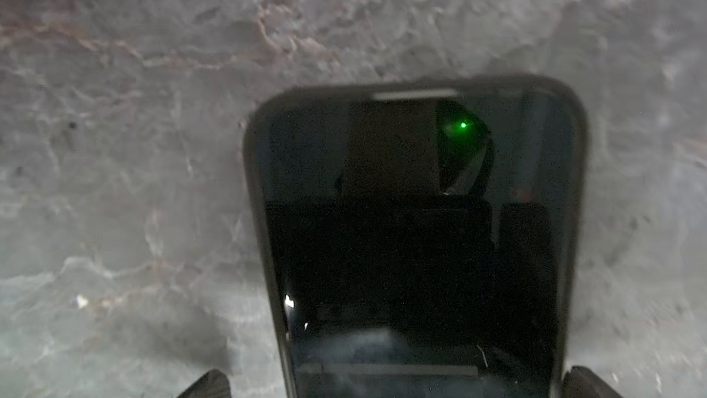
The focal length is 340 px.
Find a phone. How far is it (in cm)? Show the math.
Location: (414, 187)
Opposite edges: (272, 312), (569, 294)
Apparent span = sqrt((569 - 272)^2 + (312 - 294)^2) = 298 px
Physical span: about 8.3 cm
Depth = focal length * physical span / apparent span = 340 * 8.3 / 298 = 9.5 cm
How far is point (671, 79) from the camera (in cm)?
8.2
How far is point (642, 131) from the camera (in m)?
0.085
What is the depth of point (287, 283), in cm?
9.3
